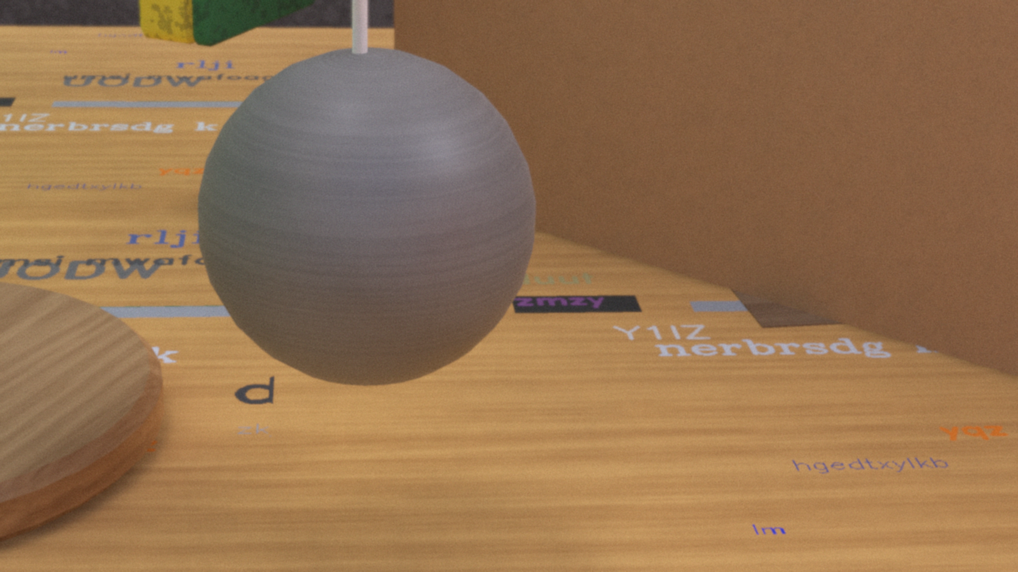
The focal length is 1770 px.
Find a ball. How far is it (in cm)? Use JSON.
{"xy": [366, 217], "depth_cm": 31.8}
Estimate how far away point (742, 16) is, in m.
0.50
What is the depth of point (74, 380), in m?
0.42
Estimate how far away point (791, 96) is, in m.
0.49
